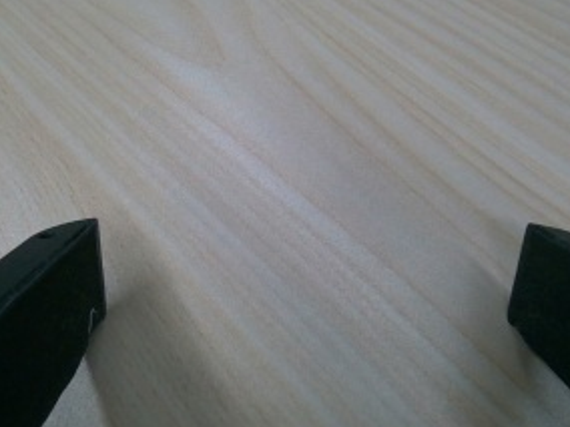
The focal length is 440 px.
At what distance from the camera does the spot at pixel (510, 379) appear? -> About 9.5 centimeters
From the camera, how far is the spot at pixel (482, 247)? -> About 10.8 centimeters
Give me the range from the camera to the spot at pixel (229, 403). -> About 9.0 centimeters
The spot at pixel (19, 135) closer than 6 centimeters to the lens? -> No
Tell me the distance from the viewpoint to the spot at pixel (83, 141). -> About 11.7 centimeters
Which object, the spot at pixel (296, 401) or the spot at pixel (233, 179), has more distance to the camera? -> The spot at pixel (233, 179)
